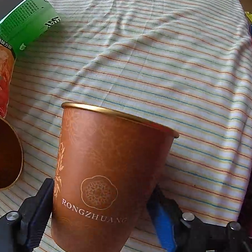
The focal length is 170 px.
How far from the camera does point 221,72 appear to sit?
14.6 cm

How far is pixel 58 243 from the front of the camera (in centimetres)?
8.1

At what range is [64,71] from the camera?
0.17m

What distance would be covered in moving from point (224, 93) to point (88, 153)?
0.442 ft

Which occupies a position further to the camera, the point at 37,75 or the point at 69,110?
the point at 37,75

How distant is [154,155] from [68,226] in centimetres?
5.8

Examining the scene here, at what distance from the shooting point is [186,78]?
15.1cm

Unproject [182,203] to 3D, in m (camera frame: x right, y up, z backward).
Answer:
(0.046, -0.059, -0.120)

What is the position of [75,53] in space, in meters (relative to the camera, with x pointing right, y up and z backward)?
(-0.055, 0.084, -0.179)

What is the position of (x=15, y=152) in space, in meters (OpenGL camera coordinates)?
(-0.112, -0.026, -0.150)

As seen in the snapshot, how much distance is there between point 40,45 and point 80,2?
9.5 centimetres

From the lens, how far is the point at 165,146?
0.08m

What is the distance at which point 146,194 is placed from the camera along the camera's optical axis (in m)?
0.09

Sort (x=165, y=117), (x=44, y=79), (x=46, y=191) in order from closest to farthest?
(x=46, y=191)
(x=165, y=117)
(x=44, y=79)

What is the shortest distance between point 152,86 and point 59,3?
221 mm

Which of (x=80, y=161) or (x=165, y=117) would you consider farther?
(x=165, y=117)

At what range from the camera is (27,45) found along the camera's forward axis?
184 mm

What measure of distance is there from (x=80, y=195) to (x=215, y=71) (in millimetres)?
158

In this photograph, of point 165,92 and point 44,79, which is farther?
point 44,79

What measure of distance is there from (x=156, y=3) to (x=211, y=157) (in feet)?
0.65

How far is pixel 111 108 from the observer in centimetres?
15.3

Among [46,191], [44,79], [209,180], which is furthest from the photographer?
[44,79]

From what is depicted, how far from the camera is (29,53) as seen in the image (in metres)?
0.19
